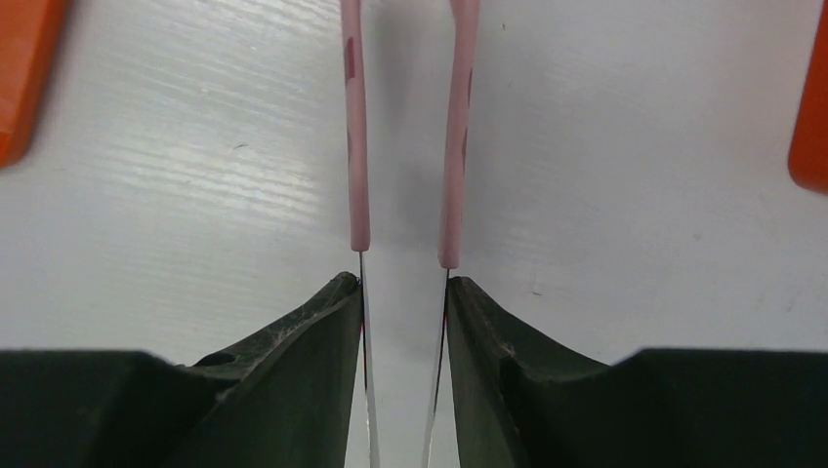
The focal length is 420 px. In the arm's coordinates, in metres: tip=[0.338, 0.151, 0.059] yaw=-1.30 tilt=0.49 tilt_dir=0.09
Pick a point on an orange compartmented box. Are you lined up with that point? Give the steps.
Orange compartmented box: pixel (26, 56)
Spot straight below the gripper: (394, 230)
Error right in the image ≈ -0.133 m
Error up in the image ≈ 0.075 m
Image right, in the arm's axes = (cos(yaw), sin(yaw)) = (cos(-1.30), sin(-1.30)) = (0.267, -0.964)
Image up, in the arm's axes = (-sin(yaw), cos(yaw)) = (0.964, 0.267)
Move = error right × image right + error up × image up = -0.133 × (0.267, -0.964) + 0.075 × (0.964, 0.267) = (0.037, 0.148) m
New position = tip + move = (0.338, 0.151) + (0.037, 0.148) = (0.375, 0.299) m
Length of the move = √(0.037² + 0.148²) = 0.153 m
Lined up (within 0.02 m)? 0.153 ≥ 0.02, so no
